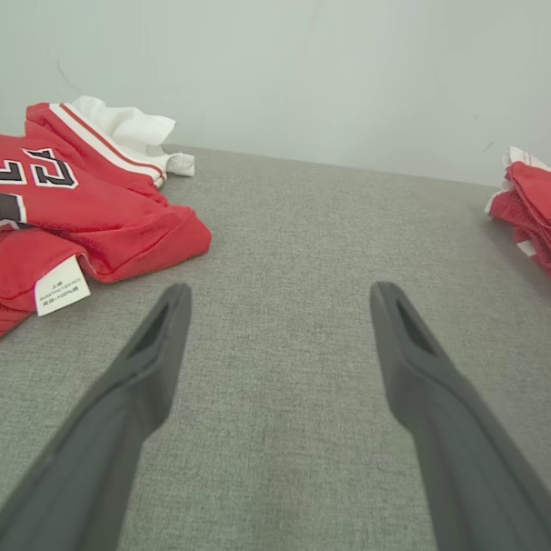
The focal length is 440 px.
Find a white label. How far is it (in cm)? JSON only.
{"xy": [62, 286], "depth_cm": 22.5}
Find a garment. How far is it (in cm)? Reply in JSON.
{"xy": [42, 198], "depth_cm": 25.4}
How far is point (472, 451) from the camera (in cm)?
6.6
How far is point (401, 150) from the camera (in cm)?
61.6
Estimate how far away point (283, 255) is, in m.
0.300
